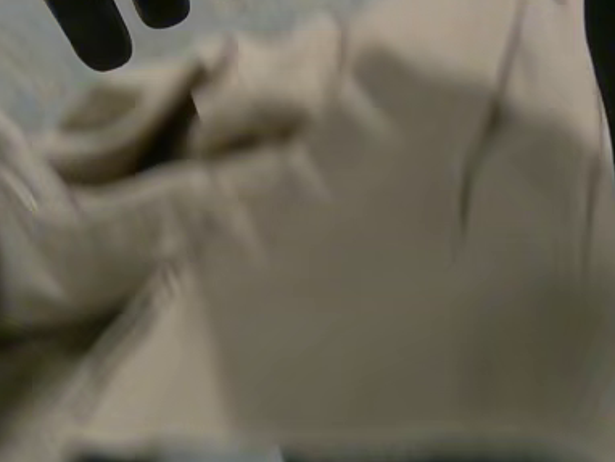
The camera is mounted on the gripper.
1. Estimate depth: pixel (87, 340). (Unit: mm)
About 240 millimetres from the camera.
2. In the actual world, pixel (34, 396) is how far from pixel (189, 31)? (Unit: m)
Around 0.344 metres.
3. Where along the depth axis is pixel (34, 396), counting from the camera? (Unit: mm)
Pixel (34, 396) sits about 228 millimetres away.
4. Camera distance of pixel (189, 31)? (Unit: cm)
Estimated at 49.6 centimetres.
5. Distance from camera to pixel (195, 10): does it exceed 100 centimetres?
No.
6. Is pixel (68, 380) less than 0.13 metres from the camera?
No.
